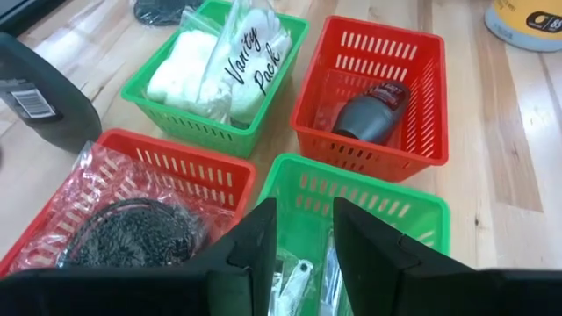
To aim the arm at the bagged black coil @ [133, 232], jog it 10.4 centimetres to the left and 4.7 centimetres down.
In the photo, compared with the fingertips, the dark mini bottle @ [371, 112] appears higher.
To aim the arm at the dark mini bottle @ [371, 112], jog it 6.1 centimetres to the right and 1.3 centimetres up.
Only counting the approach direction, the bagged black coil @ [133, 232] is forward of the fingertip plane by 5.4 centimetres.
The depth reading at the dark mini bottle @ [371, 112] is 23.2 centimetres.
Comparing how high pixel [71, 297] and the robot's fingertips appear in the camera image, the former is lower.
